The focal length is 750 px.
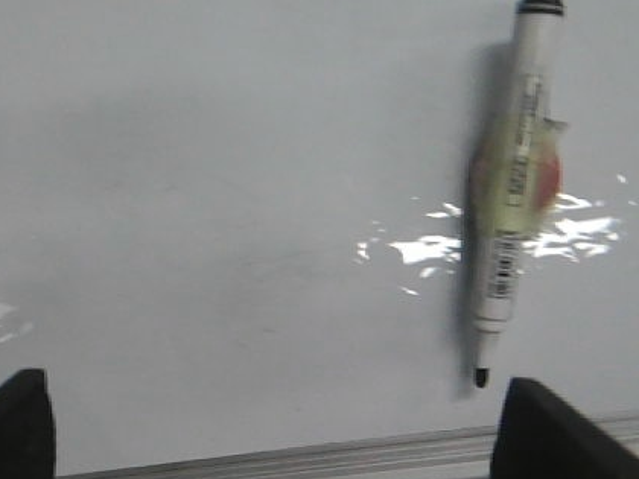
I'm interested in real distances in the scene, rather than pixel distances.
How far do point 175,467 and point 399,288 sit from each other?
10.6cm

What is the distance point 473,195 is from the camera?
26.8cm

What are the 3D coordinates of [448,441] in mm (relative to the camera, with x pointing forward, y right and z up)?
(283, 47, -74)

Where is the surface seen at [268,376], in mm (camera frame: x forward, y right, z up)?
(282, -19, -51)

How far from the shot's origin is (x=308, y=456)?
0.923 feet

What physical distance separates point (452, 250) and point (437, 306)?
22 mm

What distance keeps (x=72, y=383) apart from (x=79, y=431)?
18 millimetres

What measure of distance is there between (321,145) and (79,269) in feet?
0.333

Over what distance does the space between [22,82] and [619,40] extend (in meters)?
0.217

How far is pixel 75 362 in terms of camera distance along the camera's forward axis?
0.279 meters

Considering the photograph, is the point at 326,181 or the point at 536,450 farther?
the point at 326,181

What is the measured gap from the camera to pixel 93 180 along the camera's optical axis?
0.274 metres

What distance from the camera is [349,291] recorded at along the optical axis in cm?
28.0

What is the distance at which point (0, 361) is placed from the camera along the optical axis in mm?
277

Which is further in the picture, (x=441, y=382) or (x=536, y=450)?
(x=441, y=382)

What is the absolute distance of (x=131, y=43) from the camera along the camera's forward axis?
0.271m

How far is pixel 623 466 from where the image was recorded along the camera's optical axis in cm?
9.2

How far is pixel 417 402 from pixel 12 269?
0.519 feet

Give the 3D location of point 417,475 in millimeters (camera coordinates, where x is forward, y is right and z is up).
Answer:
(282, 36, -86)

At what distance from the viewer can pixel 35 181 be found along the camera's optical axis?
0.273 meters

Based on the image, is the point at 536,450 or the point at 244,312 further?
the point at 244,312
